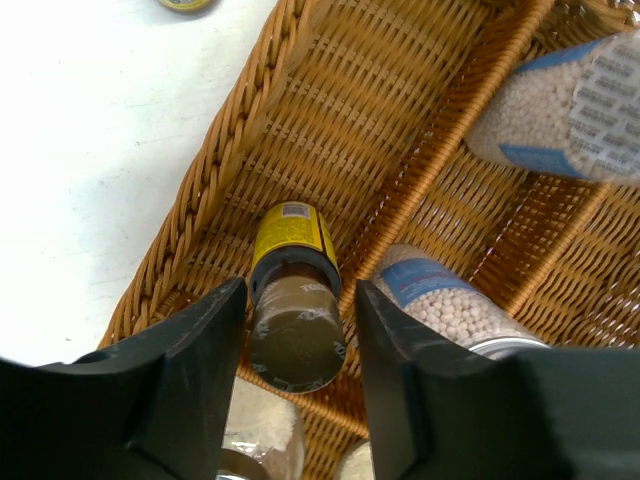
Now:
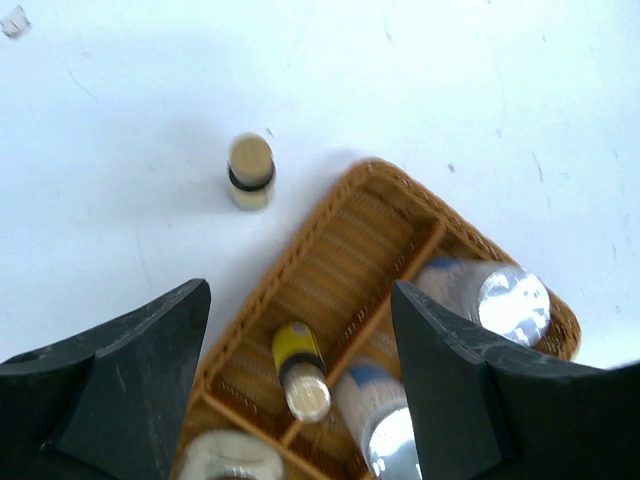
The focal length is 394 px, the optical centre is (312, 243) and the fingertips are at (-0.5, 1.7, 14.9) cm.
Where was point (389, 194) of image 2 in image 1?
out of view
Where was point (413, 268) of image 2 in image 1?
[488, 87]
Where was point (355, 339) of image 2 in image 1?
[393, 218]
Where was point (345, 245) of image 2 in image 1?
[365, 62]
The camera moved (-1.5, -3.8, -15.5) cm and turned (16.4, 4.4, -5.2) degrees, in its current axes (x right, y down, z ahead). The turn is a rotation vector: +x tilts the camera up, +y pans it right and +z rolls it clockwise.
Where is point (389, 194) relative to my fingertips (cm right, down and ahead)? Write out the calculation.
Same point in image 1: out of view, so can't triangulate
Depth ~ 39.6 cm
Right of the camera = (x - centre x) * depth / focal length = (389 - 312) * 39.6 / 394 = 7.7 cm
Down from the camera = (y - centre y) * depth / focal length = (194 - 243) * 39.6 / 394 = -4.9 cm
Offset = (right, down, depth) - fingertips = (7.7, -4.9, 39.6) - (-0.5, 1.7, 14.9) = (8.2, -6.6, 24.7) cm
Would closing now pinch that exact spot? no
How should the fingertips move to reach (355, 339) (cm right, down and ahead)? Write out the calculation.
Same point in image 1: (393, 218)
Lens distortion: small
With the camera's turn undone = (393, 218) rotated by (-16.4, -4.4, 5.2) degrees = (360, 338)
Parallax in x = 360 - 355 = 5 px, too small to triangulate
Depth ~ 36.6 cm
Right of the camera = (x - centre x) * depth / focal length = (355 - 312) * 36.6 / 394 = 4.0 cm
Down from the camera = (y - centre y) * depth / focal length = (339 - 243) * 36.6 / 394 = 8.9 cm
Offset = (right, down, depth) - fingertips = (4.0, 8.9, 36.6) - (-0.5, 1.7, 14.9) = (4.5, 7.2, 21.7) cm
Would closing now pinch that exact spot? no
